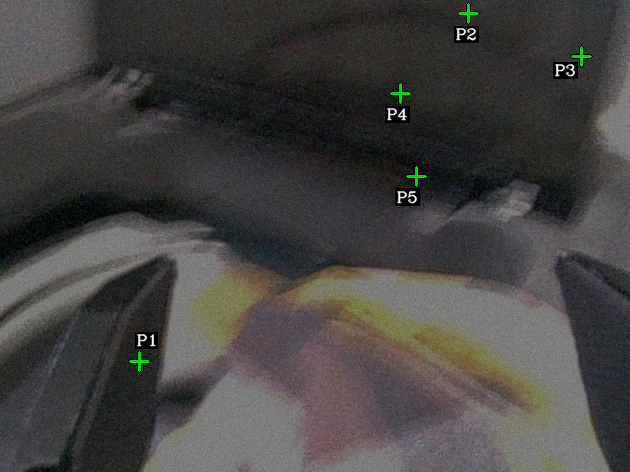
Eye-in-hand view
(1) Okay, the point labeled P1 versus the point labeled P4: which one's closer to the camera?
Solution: point labeled P1
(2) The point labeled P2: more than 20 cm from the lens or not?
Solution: yes
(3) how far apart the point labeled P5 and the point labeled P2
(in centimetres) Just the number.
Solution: 11.4
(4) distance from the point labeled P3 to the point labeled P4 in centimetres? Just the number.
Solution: 11.7
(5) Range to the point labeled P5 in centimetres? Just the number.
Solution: 43.5
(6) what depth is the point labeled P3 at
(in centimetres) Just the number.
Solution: 37.5
